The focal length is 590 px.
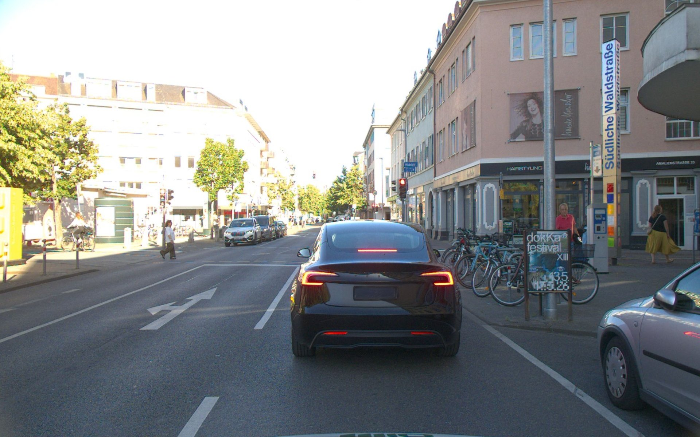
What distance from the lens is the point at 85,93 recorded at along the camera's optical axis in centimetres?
7857

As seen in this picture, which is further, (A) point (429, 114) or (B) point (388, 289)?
(A) point (429, 114)

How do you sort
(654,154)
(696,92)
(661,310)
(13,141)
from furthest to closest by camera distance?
1. (654,154)
2. (13,141)
3. (696,92)
4. (661,310)

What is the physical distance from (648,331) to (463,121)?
2735 centimetres

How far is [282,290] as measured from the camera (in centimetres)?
1216

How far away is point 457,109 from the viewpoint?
32.6m

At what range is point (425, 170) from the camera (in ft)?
144

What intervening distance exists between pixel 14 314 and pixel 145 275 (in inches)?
261

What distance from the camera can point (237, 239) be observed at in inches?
1344

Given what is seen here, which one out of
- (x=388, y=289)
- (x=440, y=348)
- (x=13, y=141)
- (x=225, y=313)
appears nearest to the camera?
(x=388, y=289)

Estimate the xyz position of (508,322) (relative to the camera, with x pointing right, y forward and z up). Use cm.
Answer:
(220, 852, -148)

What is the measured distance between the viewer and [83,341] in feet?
24.1

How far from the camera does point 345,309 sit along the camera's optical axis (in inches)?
222

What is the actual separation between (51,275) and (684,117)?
1721cm

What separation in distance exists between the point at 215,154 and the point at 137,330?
120 feet

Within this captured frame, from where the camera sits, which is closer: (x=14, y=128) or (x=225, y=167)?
(x=14, y=128)

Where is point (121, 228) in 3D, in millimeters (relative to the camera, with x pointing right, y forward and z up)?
(-14510, 36539, -792)

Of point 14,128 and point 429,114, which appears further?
point 429,114

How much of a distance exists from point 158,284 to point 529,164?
18.2 meters

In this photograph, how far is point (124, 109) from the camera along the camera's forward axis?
3098 inches

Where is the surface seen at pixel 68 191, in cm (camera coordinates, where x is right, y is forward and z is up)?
(-1633, 3345, 126)

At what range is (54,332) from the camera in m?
8.15

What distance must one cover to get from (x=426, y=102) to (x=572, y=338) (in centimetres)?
3704
